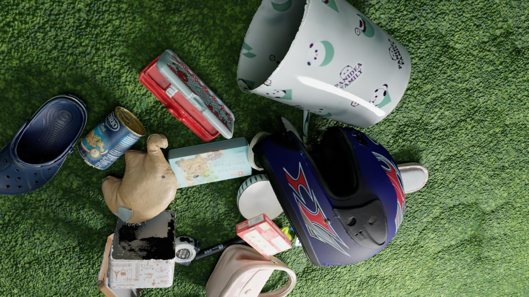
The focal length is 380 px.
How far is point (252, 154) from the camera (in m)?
0.828
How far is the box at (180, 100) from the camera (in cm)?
73.8
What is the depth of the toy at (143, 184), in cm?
78.3
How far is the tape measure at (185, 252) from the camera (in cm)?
92.9
